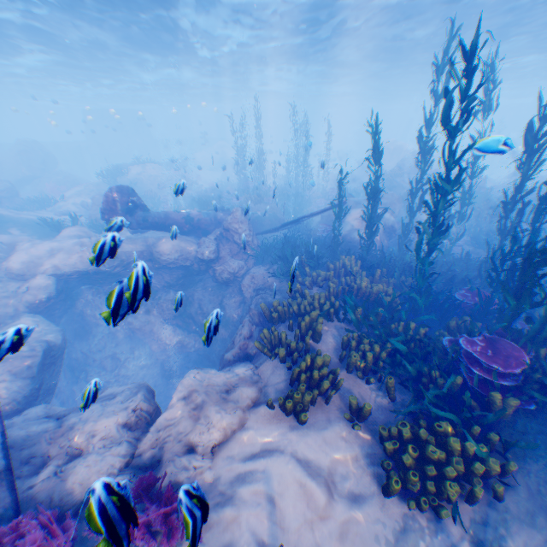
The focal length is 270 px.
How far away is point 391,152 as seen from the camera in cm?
3231

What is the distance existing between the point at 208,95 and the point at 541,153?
1945 inches

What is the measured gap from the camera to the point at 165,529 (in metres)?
3.79

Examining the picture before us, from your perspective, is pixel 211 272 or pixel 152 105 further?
pixel 152 105

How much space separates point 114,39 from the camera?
850 inches

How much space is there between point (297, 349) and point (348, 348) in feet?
3.85

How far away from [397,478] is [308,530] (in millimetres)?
1458

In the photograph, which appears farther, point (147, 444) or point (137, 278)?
point (147, 444)

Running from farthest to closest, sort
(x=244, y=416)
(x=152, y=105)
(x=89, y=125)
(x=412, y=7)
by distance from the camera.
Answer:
(x=152, y=105)
(x=89, y=125)
(x=412, y=7)
(x=244, y=416)

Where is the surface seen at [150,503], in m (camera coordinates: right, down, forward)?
(-1.84, 3.45, 4.09)

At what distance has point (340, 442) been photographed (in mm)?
4883

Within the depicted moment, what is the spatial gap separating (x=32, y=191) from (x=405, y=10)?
3596 cm

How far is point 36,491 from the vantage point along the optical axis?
4453mm

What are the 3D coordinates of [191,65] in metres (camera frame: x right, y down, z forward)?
(-8.51, -21.71, 28.53)

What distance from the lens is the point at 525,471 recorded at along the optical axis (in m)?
4.25

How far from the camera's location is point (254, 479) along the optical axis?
4.38 metres

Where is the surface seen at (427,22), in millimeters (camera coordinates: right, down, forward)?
(10673, -17355, 18922)

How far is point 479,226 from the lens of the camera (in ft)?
53.5

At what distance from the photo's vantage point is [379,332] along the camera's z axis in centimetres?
699

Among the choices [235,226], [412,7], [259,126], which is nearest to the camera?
[235,226]

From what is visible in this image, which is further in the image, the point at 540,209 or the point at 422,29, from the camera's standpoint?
the point at 422,29

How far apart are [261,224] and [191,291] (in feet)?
20.4

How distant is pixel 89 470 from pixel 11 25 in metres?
29.2
